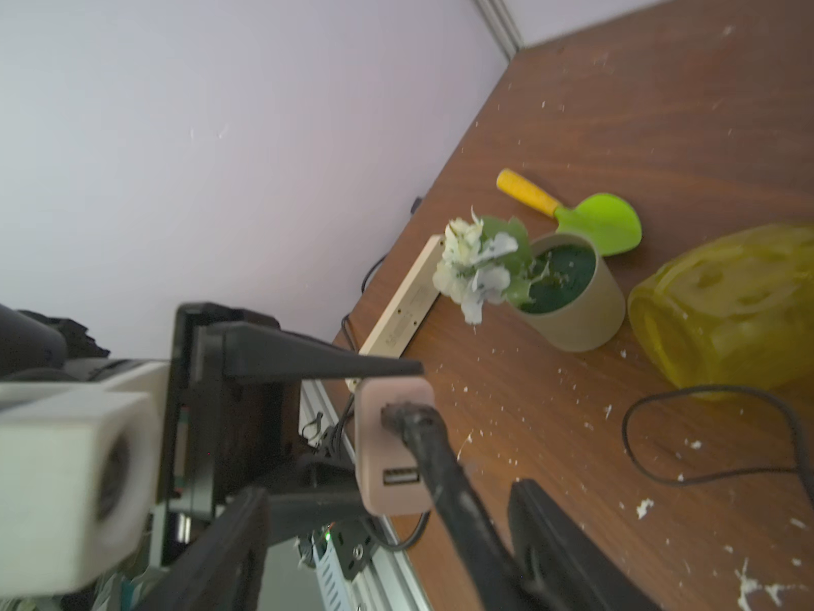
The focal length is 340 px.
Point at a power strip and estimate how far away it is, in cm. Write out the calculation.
Position in the image: (414, 298)
Opposite edges: (396, 291), (428, 311)
Size in the image = sqrt((428 - 396)^2 + (311 - 291)^2) = 38 px
True size ≈ 5.6 cm
Distance from the camera = focal length * true size / size in the image = 340 * 5.6 / 38 = 50.1 cm
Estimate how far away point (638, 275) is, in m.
0.312
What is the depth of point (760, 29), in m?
0.326
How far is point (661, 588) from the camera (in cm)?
22.1
